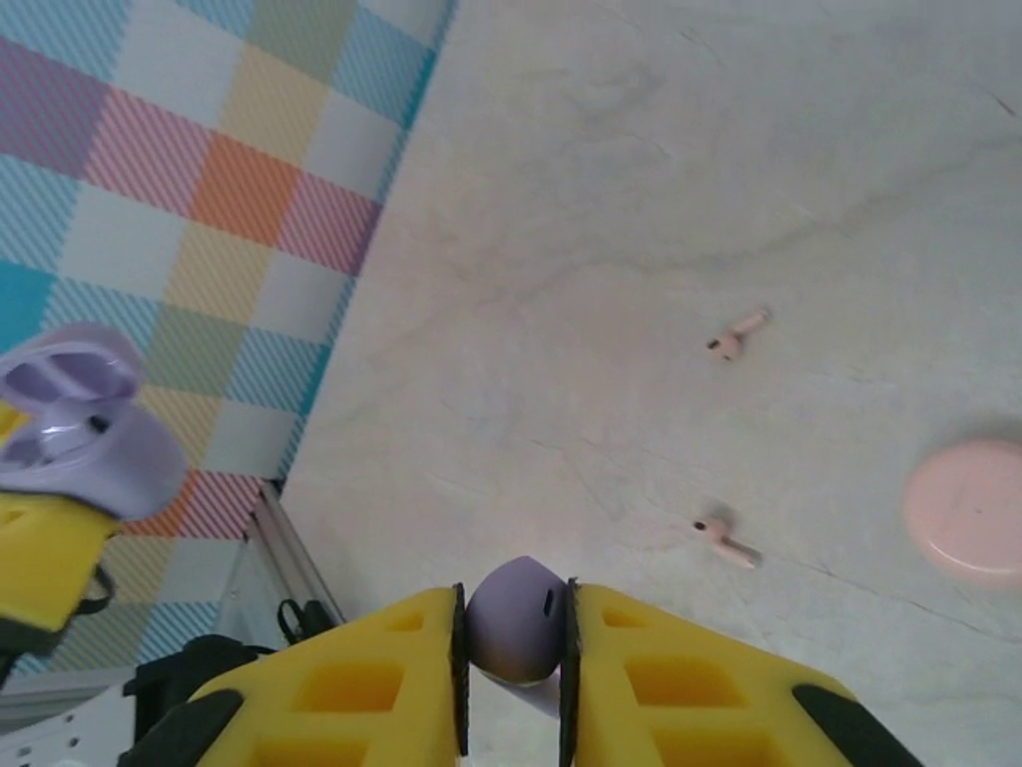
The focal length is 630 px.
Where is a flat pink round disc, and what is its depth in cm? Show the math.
Position in the image: (968, 512)
Endpoints: (962, 443), (962, 579)
Apparent span = 579 − 443 = 136 px
Real span ≈ 4.6 cm
Depth = focal length × real span ÷ apparent span = 630 × 4.6 ÷ 136 = 21.3 cm
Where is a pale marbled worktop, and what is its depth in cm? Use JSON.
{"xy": [671, 192], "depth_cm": 35.8}
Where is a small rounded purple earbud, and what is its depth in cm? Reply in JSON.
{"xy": [514, 633], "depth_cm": 8.0}
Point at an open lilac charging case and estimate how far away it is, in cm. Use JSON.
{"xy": [82, 419], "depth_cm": 14.7}
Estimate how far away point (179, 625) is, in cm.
74.6
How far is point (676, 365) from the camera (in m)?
0.331
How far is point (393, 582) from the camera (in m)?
0.489
